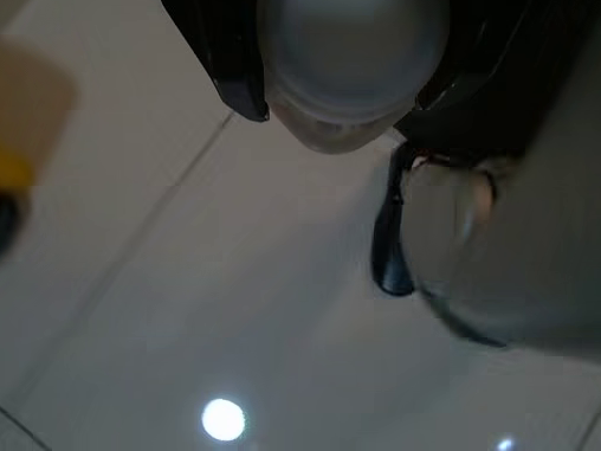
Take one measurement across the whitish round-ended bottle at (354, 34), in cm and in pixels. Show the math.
Physical size: about 3.4 cm
Opposite edges: (258, 34), (447, 34)
Size in the image = 447 - 258 = 189 px
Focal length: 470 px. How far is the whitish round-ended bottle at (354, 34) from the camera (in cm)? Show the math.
Distance = focal length * physical size / size in the image = 470 * 3.4 / 189 = 8.5 cm
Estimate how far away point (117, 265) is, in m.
0.584
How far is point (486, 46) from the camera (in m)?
0.077
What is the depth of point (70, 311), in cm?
58.0
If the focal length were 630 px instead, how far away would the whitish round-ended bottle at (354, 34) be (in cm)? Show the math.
Distance = focal length * physical size / size in the image = 630 * 3.4 / 189 = 11.3 cm
